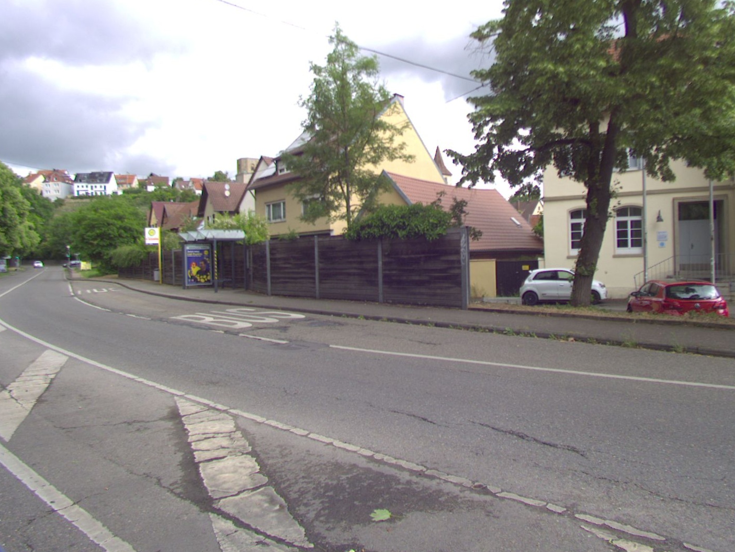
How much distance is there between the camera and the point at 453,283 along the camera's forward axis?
1350cm

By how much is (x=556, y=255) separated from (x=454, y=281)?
13011 mm

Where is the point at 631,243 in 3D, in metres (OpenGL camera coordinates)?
(14.43, 1.75, -28.32)

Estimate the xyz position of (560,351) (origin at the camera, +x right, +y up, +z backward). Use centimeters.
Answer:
(307, -117, -830)

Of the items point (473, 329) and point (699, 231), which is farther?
point (699, 231)

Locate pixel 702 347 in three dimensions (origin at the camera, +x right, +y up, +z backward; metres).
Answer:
(4.99, -1.03, -7.73)

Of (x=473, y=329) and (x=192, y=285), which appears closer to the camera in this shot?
(x=473, y=329)

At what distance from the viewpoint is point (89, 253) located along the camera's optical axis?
48.9 metres

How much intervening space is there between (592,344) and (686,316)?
11.5 feet

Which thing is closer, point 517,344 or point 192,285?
point 517,344

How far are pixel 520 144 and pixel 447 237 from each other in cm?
579

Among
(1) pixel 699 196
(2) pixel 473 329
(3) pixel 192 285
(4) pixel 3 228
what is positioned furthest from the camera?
(4) pixel 3 228

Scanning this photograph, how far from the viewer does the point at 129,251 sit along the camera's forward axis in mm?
42247

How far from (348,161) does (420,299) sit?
5494mm

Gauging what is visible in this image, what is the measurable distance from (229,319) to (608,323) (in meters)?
9.49

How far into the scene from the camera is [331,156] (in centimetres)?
1698

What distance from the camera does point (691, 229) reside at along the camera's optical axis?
908 inches

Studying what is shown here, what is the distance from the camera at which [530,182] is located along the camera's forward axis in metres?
16.2

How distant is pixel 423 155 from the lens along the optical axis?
39492mm

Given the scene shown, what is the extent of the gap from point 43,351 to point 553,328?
941 cm

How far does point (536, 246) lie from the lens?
113ft

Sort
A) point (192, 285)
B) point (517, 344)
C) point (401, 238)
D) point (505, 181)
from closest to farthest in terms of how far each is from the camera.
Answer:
point (517, 344)
point (401, 238)
point (505, 181)
point (192, 285)

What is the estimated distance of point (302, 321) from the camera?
13384 mm
